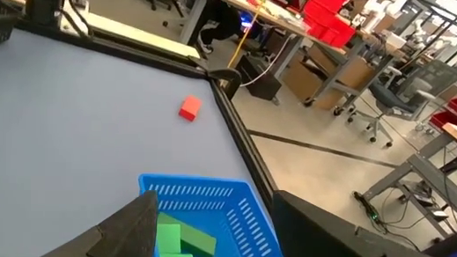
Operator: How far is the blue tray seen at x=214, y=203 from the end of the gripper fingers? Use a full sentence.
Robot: The distance from the fingertips to the blue tray seen at x=214, y=203 is 26.6 centimetres.
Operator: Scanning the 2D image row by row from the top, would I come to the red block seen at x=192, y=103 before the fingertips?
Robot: Yes.
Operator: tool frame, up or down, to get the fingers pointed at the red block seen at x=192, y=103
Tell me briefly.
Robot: Move down.
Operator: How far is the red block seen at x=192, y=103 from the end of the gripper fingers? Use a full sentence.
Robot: The distance from the fingertips to the red block seen at x=192, y=103 is 44.1 centimetres.
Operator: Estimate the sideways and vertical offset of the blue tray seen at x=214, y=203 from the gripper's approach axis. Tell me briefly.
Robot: Go 2.4 centimetres right and 13.6 centimetres down.
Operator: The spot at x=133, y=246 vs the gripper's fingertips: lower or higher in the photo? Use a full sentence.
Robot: The spot at x=133, y=246 is lower in the photo.
